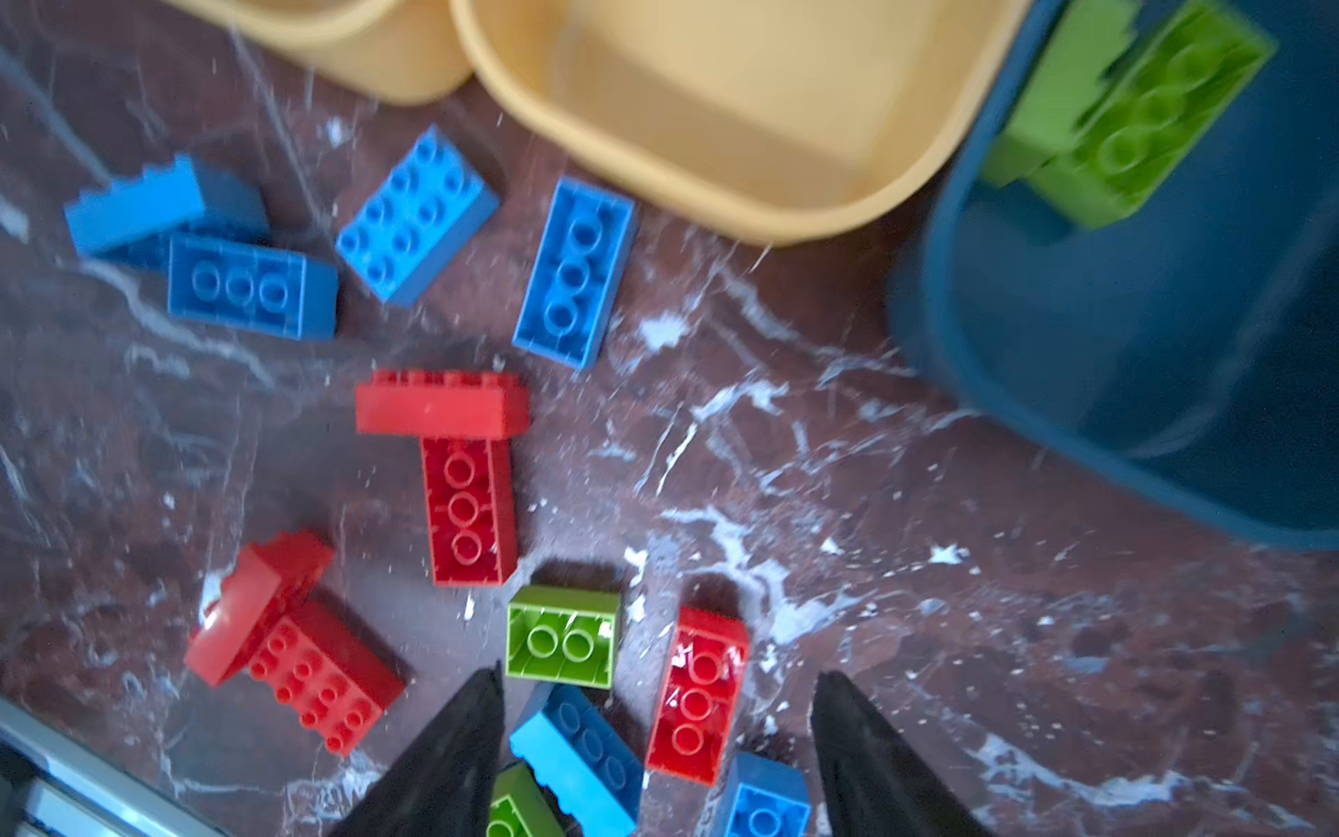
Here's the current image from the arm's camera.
Going sideways from the left border of the picture to the blue brick at pixel <593, 219>, would the path cross the lime green lego at pixel <1206, 50>'s horizontal position?
no
Suppose a pointer is wrongly resting on the green brick at pixel <560, 623> instead of the lime green lego at pixel <1206, 50>. To fix it, should it slide left or right in the picture?
right
